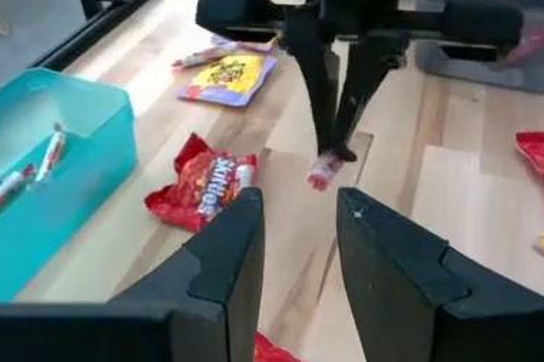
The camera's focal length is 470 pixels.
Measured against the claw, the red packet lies left.
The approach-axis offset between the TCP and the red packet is 230 mm.
